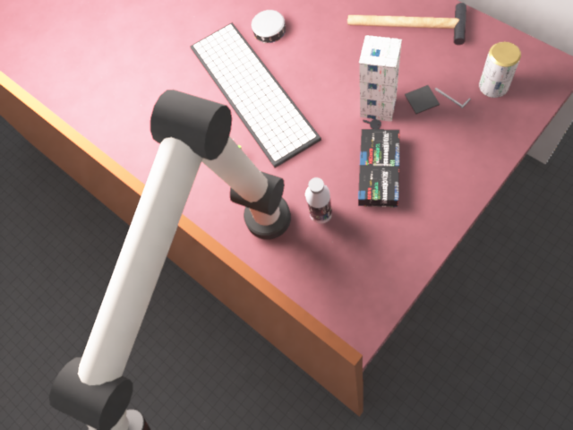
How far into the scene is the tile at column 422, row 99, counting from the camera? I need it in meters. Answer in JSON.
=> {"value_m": 1.3}
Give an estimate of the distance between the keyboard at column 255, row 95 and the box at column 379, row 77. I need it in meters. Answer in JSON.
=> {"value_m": 0.3}
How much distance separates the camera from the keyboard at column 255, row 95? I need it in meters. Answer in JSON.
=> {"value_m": 1.4}
